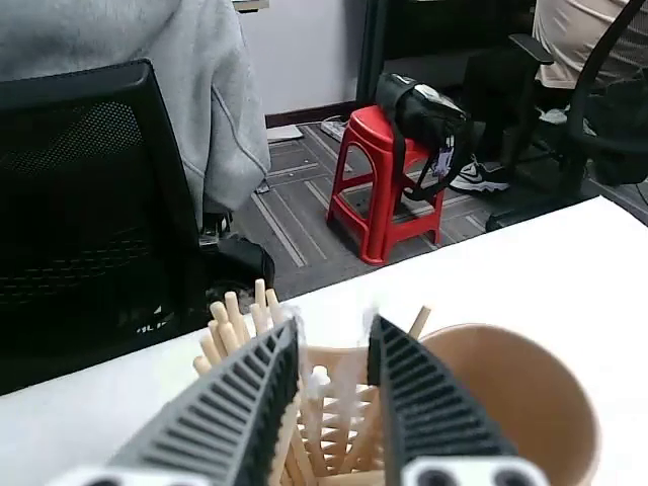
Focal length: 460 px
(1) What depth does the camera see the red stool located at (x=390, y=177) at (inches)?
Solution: 49.7 in
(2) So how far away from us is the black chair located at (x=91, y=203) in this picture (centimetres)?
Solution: 54.2 cm
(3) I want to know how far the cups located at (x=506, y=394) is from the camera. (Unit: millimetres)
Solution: 212 mm
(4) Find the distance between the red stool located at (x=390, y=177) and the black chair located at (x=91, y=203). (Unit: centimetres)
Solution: 86.8 cm
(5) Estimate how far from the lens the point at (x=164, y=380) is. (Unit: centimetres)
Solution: 34.8 cm
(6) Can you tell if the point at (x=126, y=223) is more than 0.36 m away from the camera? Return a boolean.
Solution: true
